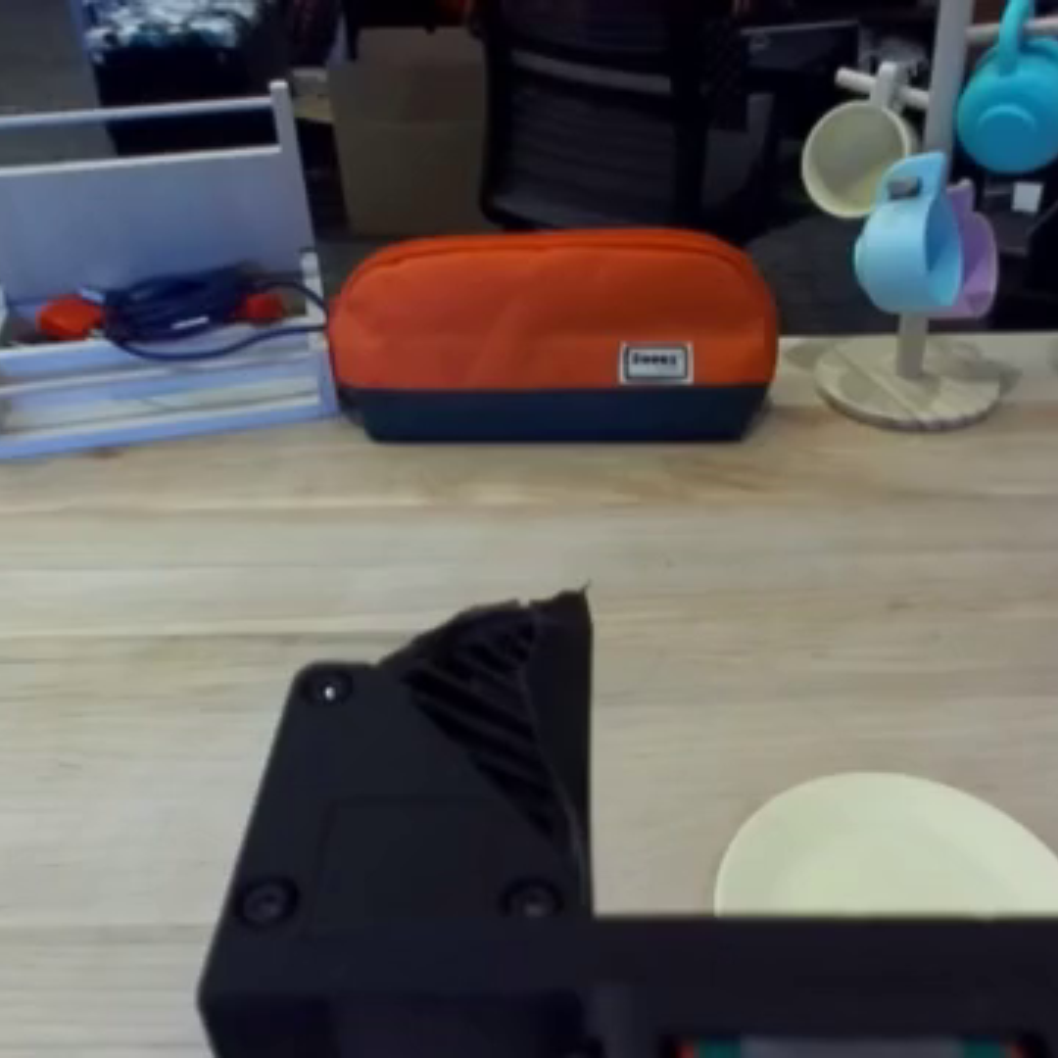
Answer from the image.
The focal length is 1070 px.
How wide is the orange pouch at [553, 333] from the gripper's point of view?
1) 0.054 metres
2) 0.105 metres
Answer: 2
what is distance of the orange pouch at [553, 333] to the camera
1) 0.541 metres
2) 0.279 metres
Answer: 1
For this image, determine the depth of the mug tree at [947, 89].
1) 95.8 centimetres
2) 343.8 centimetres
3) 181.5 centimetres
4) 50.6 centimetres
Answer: 4
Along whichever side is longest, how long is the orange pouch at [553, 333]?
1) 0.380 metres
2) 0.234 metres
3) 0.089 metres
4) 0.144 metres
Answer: 2
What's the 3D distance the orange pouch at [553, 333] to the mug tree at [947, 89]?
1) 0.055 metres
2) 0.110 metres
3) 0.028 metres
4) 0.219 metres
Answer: 4
